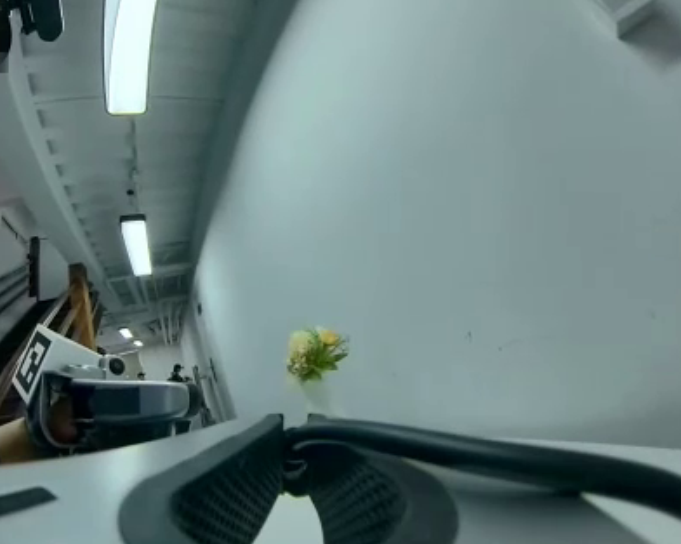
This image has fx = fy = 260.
**Question:** What's the 3D distance the spot at pixel (494,339) to the spot at pixel (428,63)? Answer in a sentence.
**Answer:** The direct distance between the spot at pixel (494,339) and the spot at pixel (428,63) works out to 0.577 m.

**Question:** What's the 3D distance the spot at pixel (483,167) to the spot at pixel (322,376)? Answer in a sentence.
**Answer:** The direct distance between the spot at pixel (483,167) and the spot at pixel (322,376) works out to 0.514 m.

**Question:** What's the 3D distance the spot at pixel (478,183) to the spot at pixel (290,452)? Answer in a sentence.
**Answer:** The direct distance between the spot at pixel (478,183) and the spot at pixel (290,452) works out to 0.526 m.

**Question:** Depth comparison between the spot at pixel (131,131) and the spot at pixel (494,339): which is farther? Answer in a sentence.
**Answer:** In this photo, of the spot at pixel (131,131) and the spot at pixel (494,339), the more distant one is the spot at pixel (131,131).

**Question:** Depth reading at the spot at pixel (290,452)? Answer in a sentence.
**Answer:** The picture puts the spot at pixel (290,452) at a depth of 0.093 m.

**Question:** How far does the camera sit from the spot at pixel (478,183)? Answer in a sentence.
**Answer:** The spot at pixel (478,183) is at a depth of 0.469 m.

**Question:** distance from camera to the spot at pixel (428,63)? Answer in a sentence.
**Answer:** In this image, the depth of the spot at pixel (428,63) is roughly 0.486 m.

